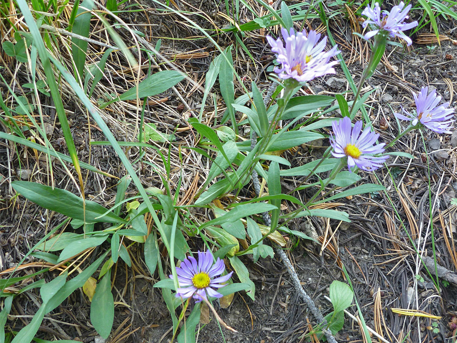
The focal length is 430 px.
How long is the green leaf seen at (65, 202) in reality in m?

0.083

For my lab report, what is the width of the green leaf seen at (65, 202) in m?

0.016

